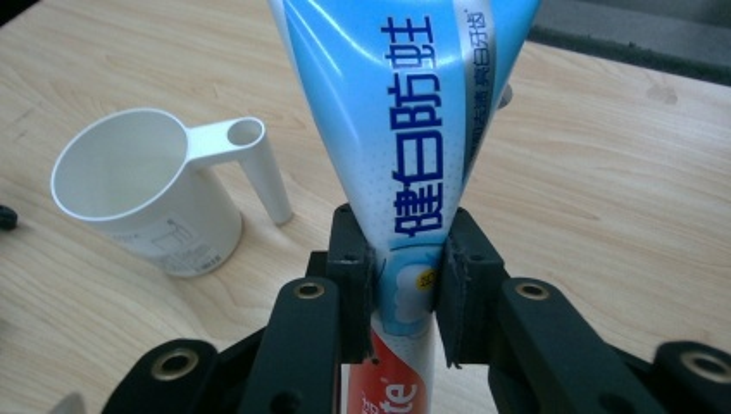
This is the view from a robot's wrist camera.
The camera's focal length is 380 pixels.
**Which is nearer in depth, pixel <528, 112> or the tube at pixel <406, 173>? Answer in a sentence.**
Between pixel <528, 112> and the tube at pixel <406, 173>, the lens is nearest to the tube at pixel <406, 173>.

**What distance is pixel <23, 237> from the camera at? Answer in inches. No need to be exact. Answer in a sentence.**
In this image, the depth of pixel <23, 237> is roughly 12 inches.

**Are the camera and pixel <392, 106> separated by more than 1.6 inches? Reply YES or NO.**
YES

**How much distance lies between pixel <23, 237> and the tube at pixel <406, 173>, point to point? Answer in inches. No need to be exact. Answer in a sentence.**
Measured point to point, pixel <23, 237> and the tube at pixel <406, 173> are 14 inches apart.

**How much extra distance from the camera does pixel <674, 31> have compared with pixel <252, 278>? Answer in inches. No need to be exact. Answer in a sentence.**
Pixel <674, 31> sits deeper in the scene than pixel <252, 278>, by 38 inches.

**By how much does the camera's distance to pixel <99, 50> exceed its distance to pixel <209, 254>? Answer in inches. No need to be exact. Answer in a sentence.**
The depth gap between pixel <209, 254> and the farther pixel <99, 50> is 6 inches.

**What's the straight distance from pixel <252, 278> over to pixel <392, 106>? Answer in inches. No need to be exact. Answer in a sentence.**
The straight-line distance between pixel <252, 278> and pixel <392, 106> is 9 inches.

